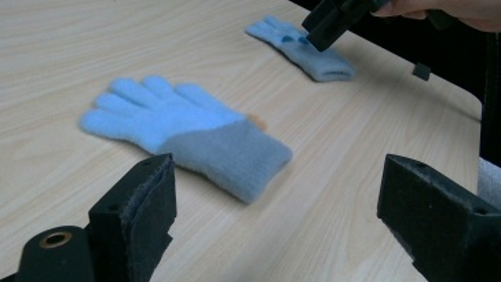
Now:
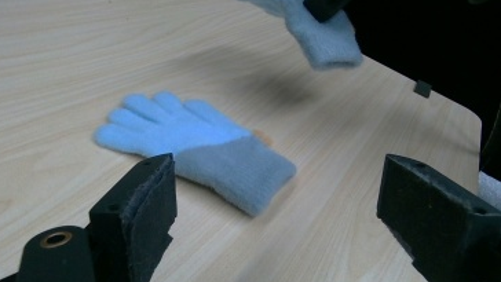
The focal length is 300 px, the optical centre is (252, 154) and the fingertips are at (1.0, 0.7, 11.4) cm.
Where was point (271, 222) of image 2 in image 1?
[267, 208]
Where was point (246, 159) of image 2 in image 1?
[240, 144]
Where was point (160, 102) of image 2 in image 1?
[149, 86]
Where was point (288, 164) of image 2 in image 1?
[284, 149]
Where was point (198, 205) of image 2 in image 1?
[190, 192]
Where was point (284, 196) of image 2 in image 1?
[280, 181]
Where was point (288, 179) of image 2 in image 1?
[284, 164]
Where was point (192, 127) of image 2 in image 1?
[182, 111]
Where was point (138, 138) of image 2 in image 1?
[126, 123]
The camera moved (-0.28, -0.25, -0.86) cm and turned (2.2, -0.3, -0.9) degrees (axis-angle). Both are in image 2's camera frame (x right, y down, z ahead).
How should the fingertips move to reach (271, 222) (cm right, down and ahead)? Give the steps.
Same point in image 1: (267, 208)
Lens distortion: small
Without the rotation = (267, 208) rotated by (-2.2, 0.3, 0.9) degrees = (268, 220)
Disparity in x = 268 − 271 = -3 px, too small to triangulate
Depth by eye ≈ 18.8 cm
Right of the camera = (x − centre x) × depth / focal length = (271 − 252) × 18.8 / 300 = 1.2 cm
Down from the camera = (y − centre y) × depth / focal length = (222 − 154) × 18.8 / 300 = 4.3 cm
From the fingertips = (right, down, depth) − fingertips = (1.2, 4.3, 18.8) − (1.0, 0.7, 11.4) = (0.2, 3.6, 7.4) cm
Between the fingers? no
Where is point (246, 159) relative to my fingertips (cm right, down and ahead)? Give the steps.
Same point in image 1: (240, 144)
Lens distortion: small
Without the rotation = (240, 144) rotated by (-2.2, 0.3, 0.9) degrees = (242, 155)
Disparity in x = 242 − 246 = -4 px, too small to triangulate
Depth by eye ≈ 20.0 cm
Right of the camera = (x − centre x) × depth / focal length = (246 − 252) × 20.0 / 300 = -0.4 cm
Down from the camera = (y − centre y) × depth / focal length = (159 − 154) × 20.0 / 300 = 0.3 cm
From the fingertips = (right, down, depth) − fingertips = (-0.4, 0.3, 20.0) − (1.0, 0.7, 11.4) = (-1.4, -0.4, 8.6) cm
Between the fingers? no
